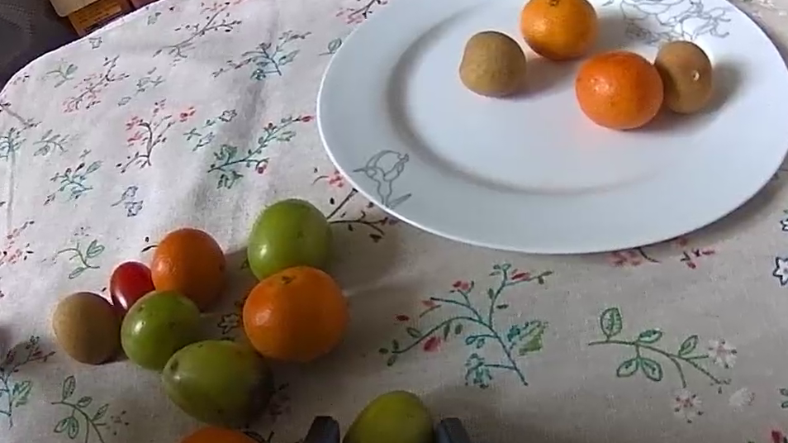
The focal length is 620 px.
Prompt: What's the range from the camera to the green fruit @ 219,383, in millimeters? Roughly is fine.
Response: 179 millimetres

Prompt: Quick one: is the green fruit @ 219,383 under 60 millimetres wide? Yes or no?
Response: Yes

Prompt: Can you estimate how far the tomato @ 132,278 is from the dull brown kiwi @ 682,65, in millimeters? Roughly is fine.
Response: 228 millimetres

